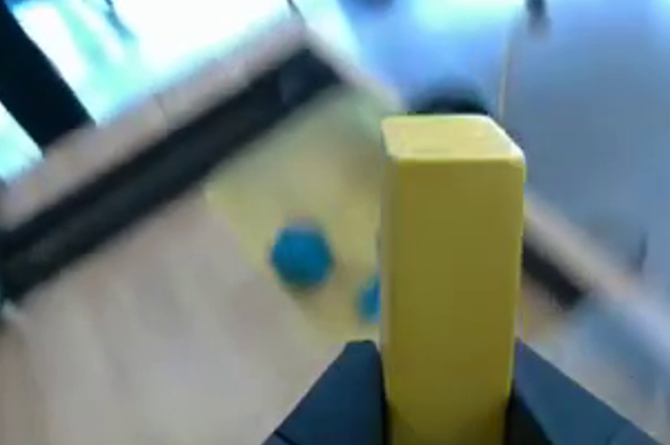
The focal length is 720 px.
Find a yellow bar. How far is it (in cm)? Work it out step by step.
Position in the image: (450, 225)
Edge pixels: (385, 379), (509, 382)
Span in pixels = √((509 − 385)² + (382 − 379)²) = 124 px
Real span ≈ 1.5 cm
Depth = focal length × real span ÷ span in pixels = 720 × 1.5 ÷ 124 = 8.7 cm
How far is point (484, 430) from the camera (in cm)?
8.5
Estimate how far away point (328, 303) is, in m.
0.484
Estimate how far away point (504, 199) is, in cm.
8.0
